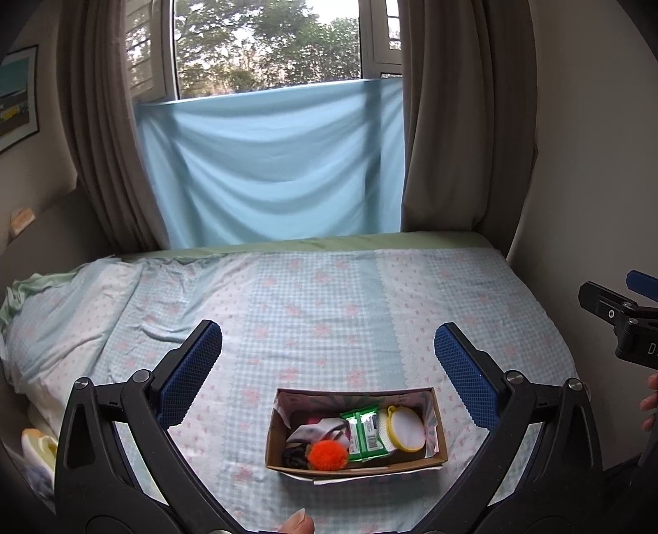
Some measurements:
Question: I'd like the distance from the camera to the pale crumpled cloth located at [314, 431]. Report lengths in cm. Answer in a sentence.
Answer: The pale crumpled cloth located at [314, 431] sits about 40.4 cm away.

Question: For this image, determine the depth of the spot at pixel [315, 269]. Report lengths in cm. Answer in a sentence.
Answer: The depth is 87.9 cm.

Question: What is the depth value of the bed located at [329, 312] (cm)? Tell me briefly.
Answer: Depth: 73.0 cm.

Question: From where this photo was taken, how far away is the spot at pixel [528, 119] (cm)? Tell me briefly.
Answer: 67.9 cm from the camera.

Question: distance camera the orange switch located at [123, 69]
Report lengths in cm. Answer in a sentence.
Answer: I don't see the orange switch anywhere in the frame.

